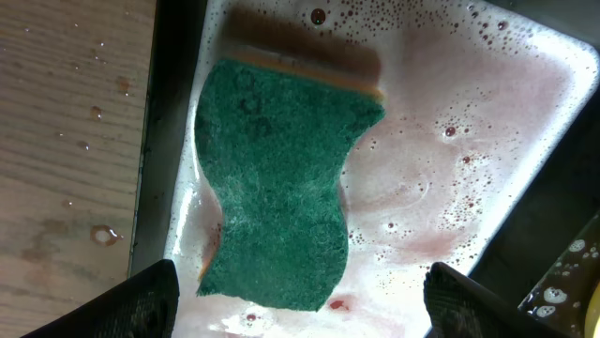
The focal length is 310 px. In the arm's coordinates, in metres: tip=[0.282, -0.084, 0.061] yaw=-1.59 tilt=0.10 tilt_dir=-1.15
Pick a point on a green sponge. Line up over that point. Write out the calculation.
Green sponge: at (282, 123)
Going straight down, the gripper lands at: (290, 199)
Offset right in the image ≈ -0.004 m
Offset up in the image ≈ 0.036 m
Image right, in the arm's axes = (cos(yaw), sin(yaw)) = (cos(-1.59), sin(-1.59)) = (-0.019, -1.000)
Image up, in the arm's axes = (-sin(yaw), cos(yaw)) = (1.000, -0.019)
Move = offset right · image right + offset up · image up = -0.004 · (-0.019, -1.000) + 0.036 · (1.000, -0.019) = (0.036, 0.003) m
Goal = tip + move = (0.282, -0.084) + (0.036, 0.003) = (0.318, -0.081) m
Length of the move = √(0.036² + 0.003²) = 0.036 m
Lined up before the move (within 0.02 m)? 0.036 ≥ 0.02, so no
